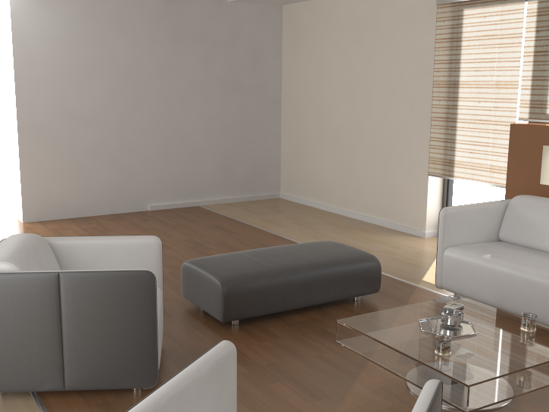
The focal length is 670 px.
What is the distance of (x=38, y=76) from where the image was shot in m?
7.17

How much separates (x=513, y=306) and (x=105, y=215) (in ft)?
16.1

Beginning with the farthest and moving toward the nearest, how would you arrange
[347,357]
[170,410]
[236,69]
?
[236,69]
[347,357]
[170,410]

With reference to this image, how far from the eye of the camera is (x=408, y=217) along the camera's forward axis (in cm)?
705

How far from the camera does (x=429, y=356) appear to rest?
3.16m

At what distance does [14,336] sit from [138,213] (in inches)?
188

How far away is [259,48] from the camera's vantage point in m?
8.57

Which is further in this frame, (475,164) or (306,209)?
(306,209)

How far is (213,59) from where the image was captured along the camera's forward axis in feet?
27.1

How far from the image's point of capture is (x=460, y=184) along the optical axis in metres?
6.75

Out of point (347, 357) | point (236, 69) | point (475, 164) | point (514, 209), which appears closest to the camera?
point (347, 357)

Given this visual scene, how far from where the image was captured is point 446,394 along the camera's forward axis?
9.78 feet

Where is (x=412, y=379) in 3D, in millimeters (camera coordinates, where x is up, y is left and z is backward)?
(-802, -637, -3154)

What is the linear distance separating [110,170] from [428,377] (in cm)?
552

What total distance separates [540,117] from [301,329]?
9.29ft

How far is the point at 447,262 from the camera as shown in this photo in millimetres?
4882

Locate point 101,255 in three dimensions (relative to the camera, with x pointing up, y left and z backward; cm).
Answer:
(-29, 101, -386)

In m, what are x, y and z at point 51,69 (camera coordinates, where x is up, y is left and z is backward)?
(1.50, 2.44, -7.23)

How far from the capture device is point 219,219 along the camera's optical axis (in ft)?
25.1

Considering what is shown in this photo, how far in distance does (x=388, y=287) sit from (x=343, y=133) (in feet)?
9.90

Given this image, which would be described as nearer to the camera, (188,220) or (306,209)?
(188,220)

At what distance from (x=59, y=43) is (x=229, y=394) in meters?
5.90

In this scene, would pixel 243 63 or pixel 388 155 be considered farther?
pixel 243 63
